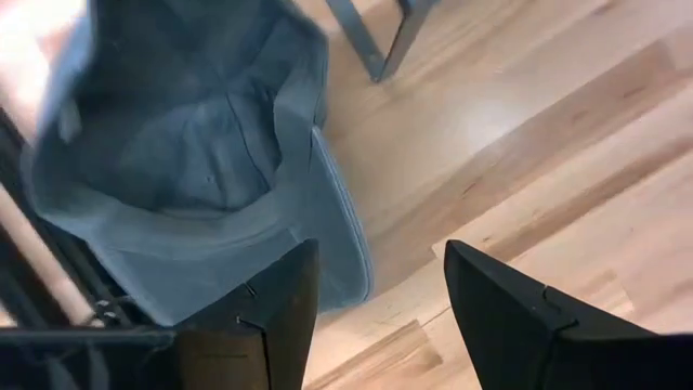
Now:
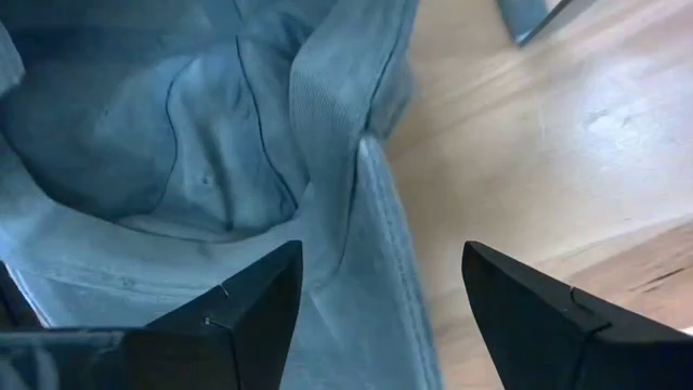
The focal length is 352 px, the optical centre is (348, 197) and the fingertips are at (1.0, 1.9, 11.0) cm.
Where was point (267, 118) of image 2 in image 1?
[248, 135]
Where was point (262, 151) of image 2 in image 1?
[245, 156]
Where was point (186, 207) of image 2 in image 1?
[192, 200]
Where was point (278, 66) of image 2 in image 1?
[251, 105]
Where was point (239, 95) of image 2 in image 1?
[230, 124]
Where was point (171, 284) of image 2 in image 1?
[194, 248]
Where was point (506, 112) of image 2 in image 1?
[377, 117]
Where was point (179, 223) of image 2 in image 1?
[192, 208]
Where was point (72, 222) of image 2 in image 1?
[129, 215]
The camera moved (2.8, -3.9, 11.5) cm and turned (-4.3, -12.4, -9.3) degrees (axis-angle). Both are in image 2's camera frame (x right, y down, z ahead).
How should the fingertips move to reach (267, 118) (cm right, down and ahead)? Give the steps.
Same point in image 1: (248, 135)
Lens distortion: small
With the camera's turn undone = (248, 135) rotated by (4.3, 12.4, 9.3) degrees = (339, 101)
Parallax in x = 339 - 267 = 72 px
Pixels from centre = 339 - 348 = -9 px
Depth = (focal length · move right - pixels from centre · move ahead) / parallax = (352 · 2.8 - (-9) · 11.5) / 72 = (985.6 - (-103.5)) / 72 = 1089.1 / 72 = 15.1 cm
Right of the camera = (x - centre x) · depth / focal length = (267 - 348) · 15.1 / 352 = -3.5 cm
Down from the camera = (y - centre y) · depth / focal length = (118 - 197) · 15.1 / 352 = -3.4 cm
From the fingertips = (right, down, depth) - fingertips = (-3.5, -3.4, 15.1) - (1.0, 1.9, 11.0) = (-4.5, -5.3, 4.1) cm
Between the fingers? no
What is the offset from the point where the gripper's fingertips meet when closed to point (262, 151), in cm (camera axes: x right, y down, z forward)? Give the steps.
Same point in image 1: (245, 156)
Lens distortion: small
With the camera's turn undone = (245, 156) rotated by (4.3, 12.4, 9.3) degrees = (333, 121)
Parallax in x = 333 - 262 = 71 px
Pixels from centre = 333 - 348 = -15 px
Depth = (focal length · move right - pixels from centre · move ahead) / parallax = (352 · 2.8 - (-15) · 11.5) / 71 = (985.6 - (-172.5)) / 71 = 1158.1 / 71 = 16.3 cm
Right of the camera = (x - centre x) · depth / focal length = (262 - 348) · 16.3 / 352 = -4.0 cm
Down from the camera = (y - centre y) · depth / focal length = (151 - 197) · 16.3 / 352 = -2.1 cm
From the fingertips = (right, down, depth) - fingertips = (-4.0, -2.1, 16.3) - (1.0, 1.9, 11.0) = (-5.0, -4.0, 5.3) cm
Between the fingers? no
